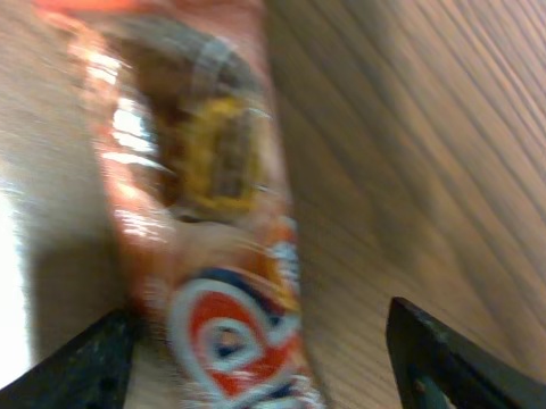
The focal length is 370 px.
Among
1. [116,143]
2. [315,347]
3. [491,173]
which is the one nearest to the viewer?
[116,143]

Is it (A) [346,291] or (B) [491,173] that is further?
(B) [491,173]

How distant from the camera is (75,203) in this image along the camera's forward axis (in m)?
0.088

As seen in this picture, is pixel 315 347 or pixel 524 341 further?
pixel 524 341

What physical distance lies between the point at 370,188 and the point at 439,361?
0.063 m

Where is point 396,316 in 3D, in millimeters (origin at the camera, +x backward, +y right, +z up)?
(-94, 30, -28)

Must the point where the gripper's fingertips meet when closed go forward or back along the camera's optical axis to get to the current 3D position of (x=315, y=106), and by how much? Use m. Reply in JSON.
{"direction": "forward", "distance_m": 0.020}

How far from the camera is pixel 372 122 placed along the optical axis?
124 millimetres

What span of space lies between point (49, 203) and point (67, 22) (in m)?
0.042

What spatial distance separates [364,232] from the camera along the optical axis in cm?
12.6

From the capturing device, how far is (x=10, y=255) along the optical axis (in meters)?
0.083

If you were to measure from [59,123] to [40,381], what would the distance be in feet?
0.187

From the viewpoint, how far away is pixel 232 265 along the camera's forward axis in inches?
3.24

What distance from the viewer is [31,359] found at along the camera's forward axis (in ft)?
0.283

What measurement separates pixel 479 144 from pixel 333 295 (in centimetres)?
8.3

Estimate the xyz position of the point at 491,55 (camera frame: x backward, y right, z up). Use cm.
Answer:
(-14.6, 8.3, 5.7)

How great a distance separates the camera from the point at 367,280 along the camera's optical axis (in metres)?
0.128

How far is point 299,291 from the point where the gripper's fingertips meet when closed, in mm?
28

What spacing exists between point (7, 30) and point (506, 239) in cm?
18.3

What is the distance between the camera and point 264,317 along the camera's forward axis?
0.285 feet

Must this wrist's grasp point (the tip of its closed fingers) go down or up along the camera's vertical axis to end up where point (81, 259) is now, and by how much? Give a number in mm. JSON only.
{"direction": "up", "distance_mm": 21}

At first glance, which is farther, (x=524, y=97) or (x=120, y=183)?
(x=524, y=97)

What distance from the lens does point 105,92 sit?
7.3cm

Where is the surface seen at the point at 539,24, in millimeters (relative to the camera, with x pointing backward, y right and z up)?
(-156, 107, 73)

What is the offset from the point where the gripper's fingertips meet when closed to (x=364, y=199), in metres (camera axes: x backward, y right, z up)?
(-0.030, 0.037, 0.036)

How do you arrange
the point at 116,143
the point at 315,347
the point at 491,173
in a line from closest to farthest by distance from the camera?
the point at 116,143 → the point at 315,347 → the point at 491,173

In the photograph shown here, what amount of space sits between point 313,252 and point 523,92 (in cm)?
11.3
